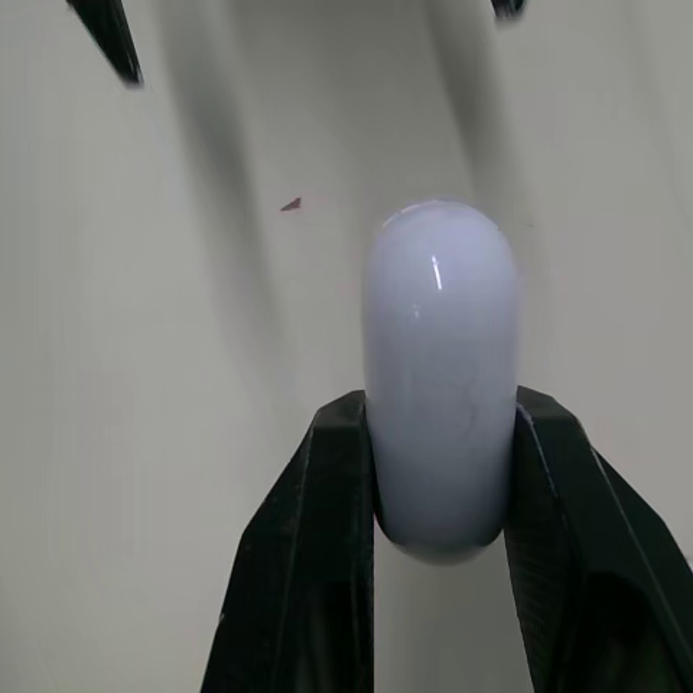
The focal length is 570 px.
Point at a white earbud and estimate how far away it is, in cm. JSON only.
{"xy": [442, 277], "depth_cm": 7.1}
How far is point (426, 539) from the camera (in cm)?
7.7
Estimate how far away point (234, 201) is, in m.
0.166
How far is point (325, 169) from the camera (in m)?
0.172
